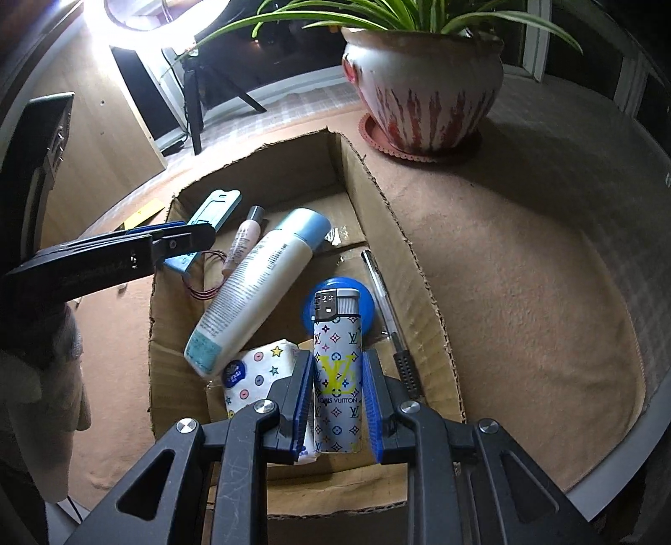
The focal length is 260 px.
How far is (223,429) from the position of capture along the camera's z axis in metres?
0.069

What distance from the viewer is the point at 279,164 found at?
0.708ft

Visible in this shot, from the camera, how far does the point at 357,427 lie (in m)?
0.108

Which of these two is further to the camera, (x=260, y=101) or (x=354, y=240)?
(x=260, y=101)

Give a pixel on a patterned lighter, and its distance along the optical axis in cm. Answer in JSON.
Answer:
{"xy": [338, 369], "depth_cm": 11.5}

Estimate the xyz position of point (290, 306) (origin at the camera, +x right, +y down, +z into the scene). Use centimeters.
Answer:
(-3.6, 1.2, 19.9)

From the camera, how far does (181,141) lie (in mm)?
395

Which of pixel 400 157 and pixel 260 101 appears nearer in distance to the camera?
pixel 400 157

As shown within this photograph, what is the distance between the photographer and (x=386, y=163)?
255 millimetres

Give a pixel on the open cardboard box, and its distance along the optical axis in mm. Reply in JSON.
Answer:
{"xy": [399, 234], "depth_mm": 141}

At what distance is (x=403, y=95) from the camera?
0.552ft

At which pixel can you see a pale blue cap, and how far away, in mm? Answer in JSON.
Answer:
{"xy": [306, 226], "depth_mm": 186}

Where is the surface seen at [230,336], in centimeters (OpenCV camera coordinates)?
(-6.6, 2.8, 15.0)

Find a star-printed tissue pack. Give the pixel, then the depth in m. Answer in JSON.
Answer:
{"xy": [258, 373], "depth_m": 0.146}

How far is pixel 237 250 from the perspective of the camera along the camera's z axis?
0.672 feet

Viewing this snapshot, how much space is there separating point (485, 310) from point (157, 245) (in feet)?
0.743

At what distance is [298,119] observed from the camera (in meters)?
0.341

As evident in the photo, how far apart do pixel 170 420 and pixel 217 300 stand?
9.0 cm

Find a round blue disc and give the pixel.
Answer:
(365, 306)

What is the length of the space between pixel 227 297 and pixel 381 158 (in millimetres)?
219

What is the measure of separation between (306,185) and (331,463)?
240mm

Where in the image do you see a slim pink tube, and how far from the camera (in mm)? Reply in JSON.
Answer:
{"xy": [243, 241], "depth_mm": 209}

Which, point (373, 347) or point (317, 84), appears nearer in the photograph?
point (373, 347)
